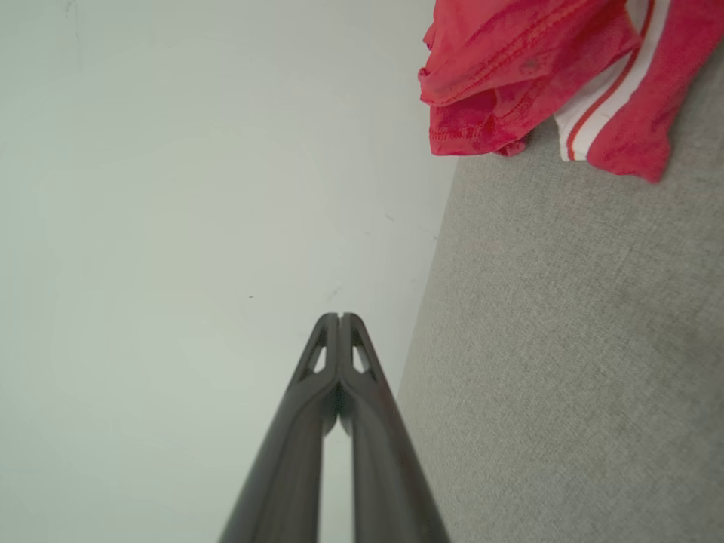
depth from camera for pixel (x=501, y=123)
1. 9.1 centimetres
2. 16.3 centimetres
2
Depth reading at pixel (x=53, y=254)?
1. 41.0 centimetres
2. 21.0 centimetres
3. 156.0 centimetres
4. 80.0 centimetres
1
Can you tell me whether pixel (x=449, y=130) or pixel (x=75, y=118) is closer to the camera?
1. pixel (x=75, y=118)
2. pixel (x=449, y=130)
2
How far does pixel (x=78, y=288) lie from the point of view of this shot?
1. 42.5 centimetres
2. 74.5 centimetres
1
